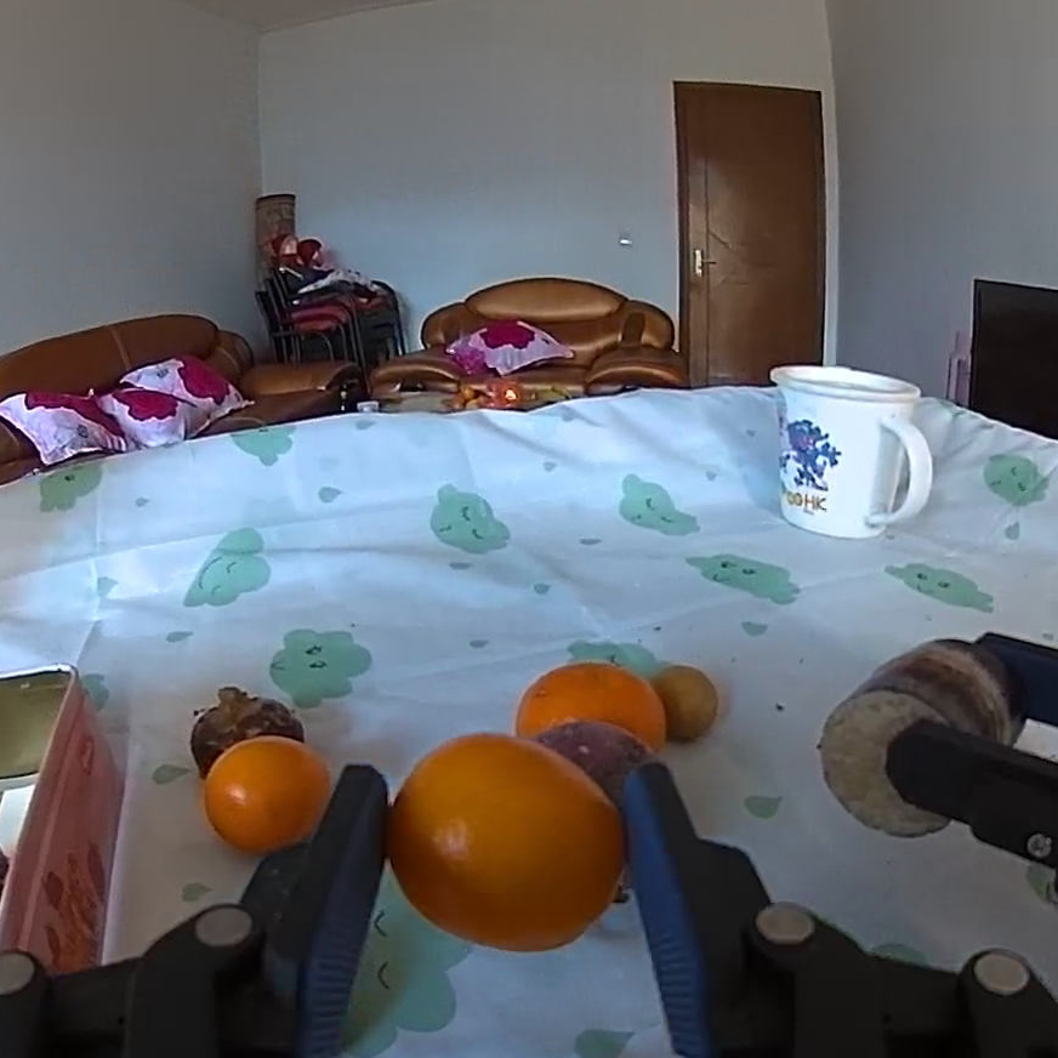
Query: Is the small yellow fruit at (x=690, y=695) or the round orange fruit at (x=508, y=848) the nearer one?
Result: the round orange fruit
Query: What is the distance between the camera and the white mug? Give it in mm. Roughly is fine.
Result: roughly 398 millimetres
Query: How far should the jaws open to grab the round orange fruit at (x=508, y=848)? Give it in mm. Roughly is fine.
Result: roughly 37 millimetres
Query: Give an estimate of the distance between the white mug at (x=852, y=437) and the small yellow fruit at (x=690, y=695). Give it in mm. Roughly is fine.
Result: roughly 242 millimetres
